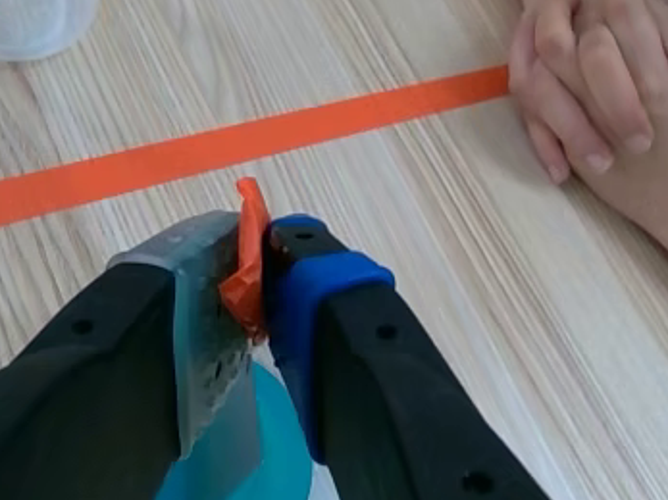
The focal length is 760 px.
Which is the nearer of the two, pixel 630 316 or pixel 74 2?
pixel 74 2

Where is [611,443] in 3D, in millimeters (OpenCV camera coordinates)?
(129, 90, 354)

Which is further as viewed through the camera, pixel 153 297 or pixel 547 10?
pixel 547 10

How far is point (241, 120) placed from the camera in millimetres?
356

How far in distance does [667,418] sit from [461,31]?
0.780 feet

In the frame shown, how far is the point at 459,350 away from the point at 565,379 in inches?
2.21

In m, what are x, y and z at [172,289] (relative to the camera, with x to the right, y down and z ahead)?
(-0.022, 0.005, 0.102)

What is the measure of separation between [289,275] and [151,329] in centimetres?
2.4

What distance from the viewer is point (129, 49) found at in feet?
1.154

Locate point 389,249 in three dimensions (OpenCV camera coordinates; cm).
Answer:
(2.6, -0.1, 35.6)

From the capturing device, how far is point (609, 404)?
1.189ft

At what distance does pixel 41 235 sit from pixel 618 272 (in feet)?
0.940

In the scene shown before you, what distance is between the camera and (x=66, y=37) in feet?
1.044

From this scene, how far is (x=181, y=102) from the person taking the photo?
13.75 inches

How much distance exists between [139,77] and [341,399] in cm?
28.5

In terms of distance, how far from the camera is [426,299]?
0.352 meters

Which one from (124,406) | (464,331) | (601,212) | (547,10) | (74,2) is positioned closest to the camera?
(124,406)

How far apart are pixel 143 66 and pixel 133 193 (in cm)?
6.8

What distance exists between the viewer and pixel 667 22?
14.33 inches

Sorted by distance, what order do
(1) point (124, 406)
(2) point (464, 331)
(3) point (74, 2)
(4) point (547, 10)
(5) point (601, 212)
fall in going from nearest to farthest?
(1) point (124, 406)
(3) point (74, 2)
(2) point (464, 331)
(4) point (547, 10)
(5) point (601, 212)

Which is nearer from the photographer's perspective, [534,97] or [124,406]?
[124,406]

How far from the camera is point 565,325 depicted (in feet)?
1.224

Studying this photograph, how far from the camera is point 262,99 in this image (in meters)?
0.366
